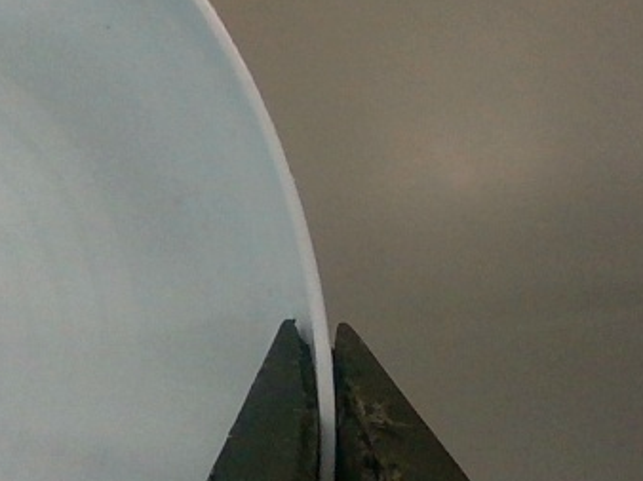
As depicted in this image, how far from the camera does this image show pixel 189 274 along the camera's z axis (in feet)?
0.358

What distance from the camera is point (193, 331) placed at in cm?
10.8

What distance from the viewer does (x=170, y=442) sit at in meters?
0.111

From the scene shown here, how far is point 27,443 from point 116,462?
0.018 meters

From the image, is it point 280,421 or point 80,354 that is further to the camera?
point 80,354

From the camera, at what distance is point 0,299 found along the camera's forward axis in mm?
125

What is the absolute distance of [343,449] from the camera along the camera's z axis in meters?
0.085

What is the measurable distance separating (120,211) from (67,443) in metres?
0.038

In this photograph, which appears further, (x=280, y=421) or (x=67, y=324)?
(x=67, y=324)

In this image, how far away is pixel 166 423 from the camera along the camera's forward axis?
0.369 feet

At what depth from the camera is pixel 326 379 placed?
0.085 metres

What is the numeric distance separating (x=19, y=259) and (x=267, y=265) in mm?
51

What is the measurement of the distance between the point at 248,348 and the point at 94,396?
0.031 metres

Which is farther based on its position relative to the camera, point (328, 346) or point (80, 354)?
point (80, 354)

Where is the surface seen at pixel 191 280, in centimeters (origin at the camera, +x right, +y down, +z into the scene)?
(-1.9, 0.6, 10.9)

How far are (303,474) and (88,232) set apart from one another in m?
0.063

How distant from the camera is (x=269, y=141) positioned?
0.296 feet

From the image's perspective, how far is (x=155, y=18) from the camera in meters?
0.103

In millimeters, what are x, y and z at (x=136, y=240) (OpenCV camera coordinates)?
(-29, 0, 115)

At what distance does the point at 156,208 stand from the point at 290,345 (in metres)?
0.038

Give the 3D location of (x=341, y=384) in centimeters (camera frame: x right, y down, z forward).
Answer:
(0.2, 1.6, 8.5)
